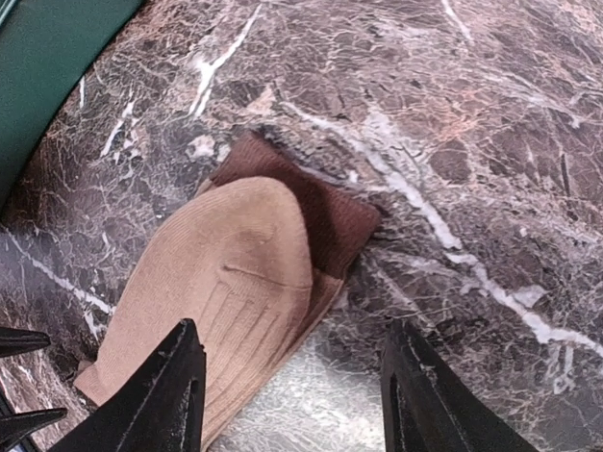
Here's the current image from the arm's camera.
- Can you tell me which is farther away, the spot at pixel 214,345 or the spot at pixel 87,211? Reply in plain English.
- Of the spot at pixel 214,345 and the spot at pixel 87,211, the one sitting further away is the spot at pixel 87,211.
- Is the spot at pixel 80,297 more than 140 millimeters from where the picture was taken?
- Yep
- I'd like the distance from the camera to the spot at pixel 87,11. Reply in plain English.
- Looking through the camera, the spot at pixel 87,11 is about 147 millimeters away.
